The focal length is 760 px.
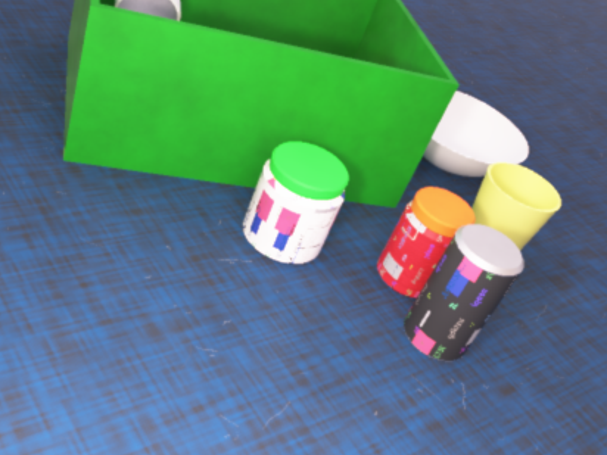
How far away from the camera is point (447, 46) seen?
1.38 metres

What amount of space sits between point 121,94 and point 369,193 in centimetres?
30.5

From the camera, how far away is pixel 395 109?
0.81m

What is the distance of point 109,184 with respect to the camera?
75.7 centimetres

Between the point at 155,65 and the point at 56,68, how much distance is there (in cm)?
23.3

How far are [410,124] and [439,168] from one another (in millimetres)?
203

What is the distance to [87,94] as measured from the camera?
2.362 feet

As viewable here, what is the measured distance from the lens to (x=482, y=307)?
673 millimetres

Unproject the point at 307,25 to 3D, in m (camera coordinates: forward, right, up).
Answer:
(1.001, 0.005, 0.266)

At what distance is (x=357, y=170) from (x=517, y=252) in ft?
0.76

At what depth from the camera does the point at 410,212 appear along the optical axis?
2.445ft

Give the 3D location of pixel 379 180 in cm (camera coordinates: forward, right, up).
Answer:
(86.8, 8.6, 5.4)

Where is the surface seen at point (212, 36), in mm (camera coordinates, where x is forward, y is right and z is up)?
(707, -84, 178)

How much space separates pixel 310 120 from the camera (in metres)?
0.79

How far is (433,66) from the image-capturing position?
0.84 m

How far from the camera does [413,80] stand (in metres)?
0.79
